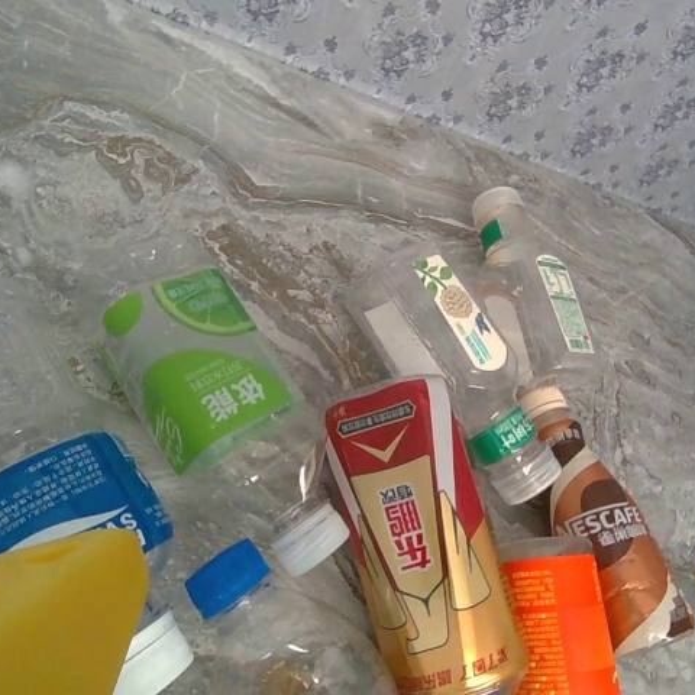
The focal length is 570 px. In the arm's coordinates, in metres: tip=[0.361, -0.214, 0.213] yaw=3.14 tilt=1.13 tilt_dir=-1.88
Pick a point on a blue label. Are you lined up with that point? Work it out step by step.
Blue label: pixel (80, 485)
Where the gripper would land if lowered straight down: (194, 648)
Offset right in the picture: about -0.052 m
Offset up in the picture: about 0.043 m
Picture right, in the arm's axes = (cos(yaw), sin(yaw)) = (cos(3.14), sin(3.14)) = (-1.000, 0.002)
Picture up, in the arm's axes = (-sin(yaw), cos(yaw)) = (-0.002, -1.000)
Move = offset right * picture right + offset up * picture up = -0.052 * (-1.000, 0.002) + 0.043 * (-0.002, -1.000) = (0.052, -0.043) m
New position = tip + move = (0.361, -0.214) + (0.052, -0.043) = (0.413, -0.257) m
Length of the move = sqrt(0.052^2 + (-0.043)^2) = 0.067 m
Lined up (within 0.02 m)? 0.067 >= 0.02, so no
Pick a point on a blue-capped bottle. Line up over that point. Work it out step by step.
Blue-capped bottle: pixel (283, 643)
Where the gripper would land if lowered straight down: (194, 648)
Offset right in the picture: about 0.047 m
Offset up in the picture: about 0.008 m
Picture right, in the arm's axes = (cos(yaw), sin(yaw)) = (cos(3.14), sin(3.14)) = (-1.000, 0.002)
Picture up, in the arm's axes = (-sin(yaw), cos(yaw)) = (-0.002, -1.000)
Move = offset right * picture right + offset up * picture up = 0.047 * (-1.000, 0.002) + 0.008 * (-0.002, -1.000) = (-0.047, -0.008) m
New position = tip + move = (0.361, -0.214) + (-0.047, -0.008) = (0.314, -0.222) m
Length of the move = sqrt((-0.047)^2 + (-0.008)^2) = 0.048 m
Lined up before the move (within 0.02 m)? 0.048 >= 0.02, so no
